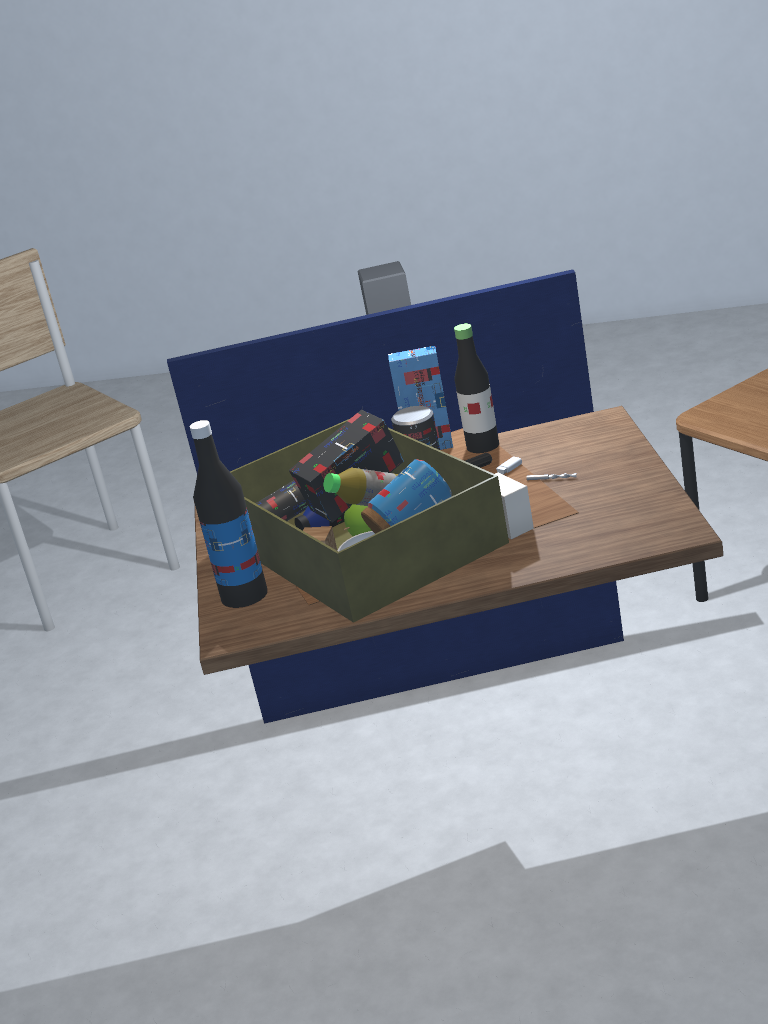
How much distance lies between the point at (477, 412) and the bottle near (474, 395), point to point, in meters? -> 0.03
From the camera, how far is the bottle near (474, 395), in meters? -> 2.63
In the actual world, the box near (421, 387) is how far from the plug near (509, 465), in meters? -> 0.22
Please give distance of the point at (349, 511) from the point at (267, 462). Give it in meters. -> 0.21
From the camera, how far is the point at (349, 511), in meters? -> 2.42
